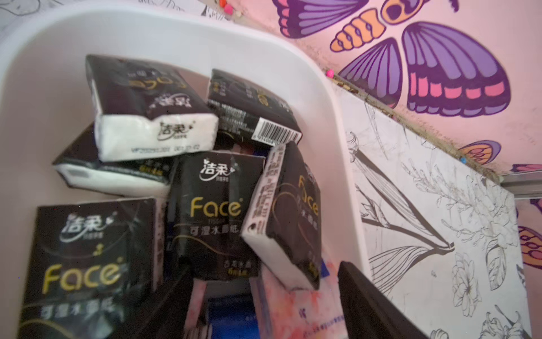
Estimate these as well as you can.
The barcode at (270, 133) lies at roughly 12 centimeters from the camera.
The object referred to as the black packet at (257, 115) is roughly 6 centimeters long.
Judging by eye, the black packet at (257, 115) is 11 centimeters from the camera.
